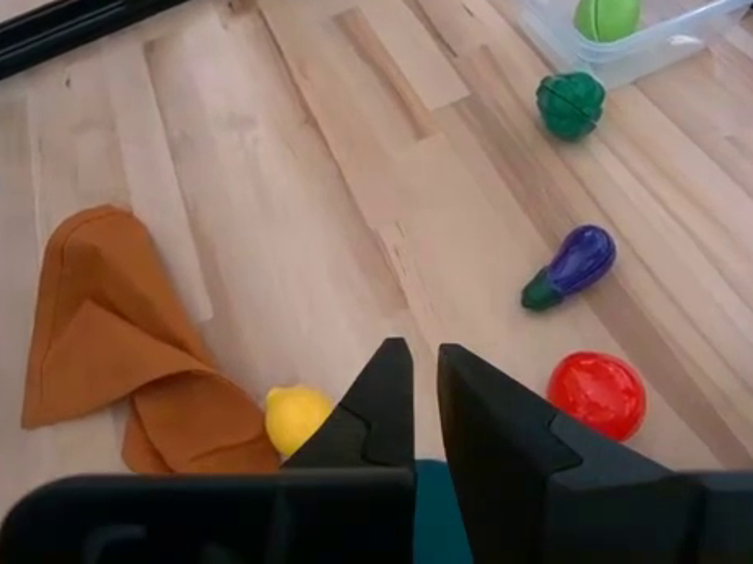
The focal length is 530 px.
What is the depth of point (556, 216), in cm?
40.2
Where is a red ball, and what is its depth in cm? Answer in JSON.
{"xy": [595, 389], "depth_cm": 30.1}
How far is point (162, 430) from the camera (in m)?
0.349
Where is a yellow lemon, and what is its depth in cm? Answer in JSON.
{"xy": [298, 411], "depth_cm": 32.5}
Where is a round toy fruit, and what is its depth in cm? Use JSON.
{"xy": [610, 2], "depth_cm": 43.4}
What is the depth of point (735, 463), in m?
0.307
